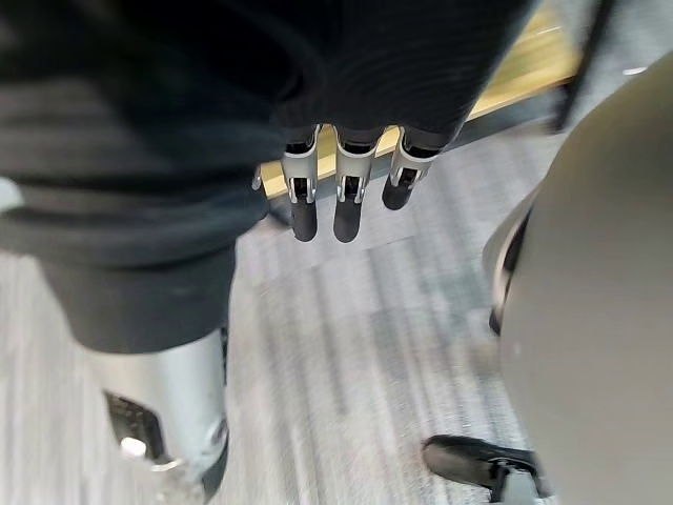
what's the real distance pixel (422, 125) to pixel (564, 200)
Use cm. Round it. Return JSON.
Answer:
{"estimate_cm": 6}
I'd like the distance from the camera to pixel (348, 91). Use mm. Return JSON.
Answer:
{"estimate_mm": 62}
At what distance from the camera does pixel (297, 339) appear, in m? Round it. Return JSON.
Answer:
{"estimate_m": 0.64}
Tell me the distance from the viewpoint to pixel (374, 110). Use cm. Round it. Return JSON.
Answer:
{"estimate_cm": 7}
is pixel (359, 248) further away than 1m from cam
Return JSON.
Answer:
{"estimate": false}
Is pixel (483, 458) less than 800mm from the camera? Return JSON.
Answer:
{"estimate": true}
